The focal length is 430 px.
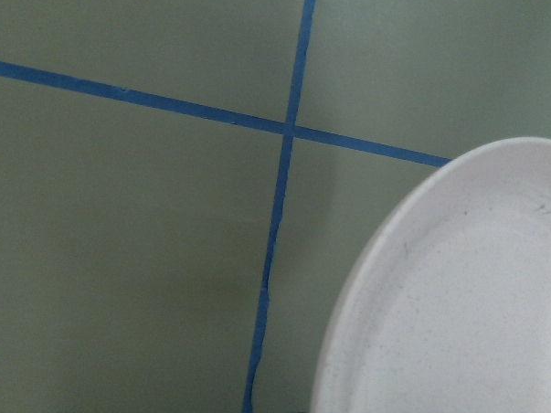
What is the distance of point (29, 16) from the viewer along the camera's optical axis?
295mm

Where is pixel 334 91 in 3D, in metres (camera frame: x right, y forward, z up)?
(0.052, 0.372, 0.100)

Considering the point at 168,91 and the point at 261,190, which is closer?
the point at 168,91

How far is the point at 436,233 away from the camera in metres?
0.187

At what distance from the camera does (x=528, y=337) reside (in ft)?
0.675

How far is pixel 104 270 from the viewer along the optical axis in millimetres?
316

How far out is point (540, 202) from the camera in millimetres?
207

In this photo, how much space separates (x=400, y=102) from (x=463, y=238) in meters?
0.230

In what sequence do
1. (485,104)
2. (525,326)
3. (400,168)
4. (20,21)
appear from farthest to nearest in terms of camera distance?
(485,104)
(400,168)
(20,21)
(525,326)

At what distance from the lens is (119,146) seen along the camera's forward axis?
316mm

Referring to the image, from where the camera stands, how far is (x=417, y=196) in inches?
6.55

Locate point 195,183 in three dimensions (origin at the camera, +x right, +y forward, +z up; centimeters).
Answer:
(-6.3, 33.5, 1.8)

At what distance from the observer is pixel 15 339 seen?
30.0 cm

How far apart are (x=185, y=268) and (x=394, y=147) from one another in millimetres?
216

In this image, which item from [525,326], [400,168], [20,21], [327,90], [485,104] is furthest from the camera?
[485,104]

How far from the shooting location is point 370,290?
0.552 ft

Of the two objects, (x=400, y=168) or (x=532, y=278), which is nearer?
(x=532, y=278)

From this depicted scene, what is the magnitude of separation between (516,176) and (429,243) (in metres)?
0.054

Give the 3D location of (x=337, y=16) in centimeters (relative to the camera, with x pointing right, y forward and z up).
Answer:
(5.4, 37.0, 16.5)

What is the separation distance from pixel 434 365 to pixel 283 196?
20.2 cm

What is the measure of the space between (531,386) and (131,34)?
1.100 feet

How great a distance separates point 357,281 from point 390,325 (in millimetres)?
35
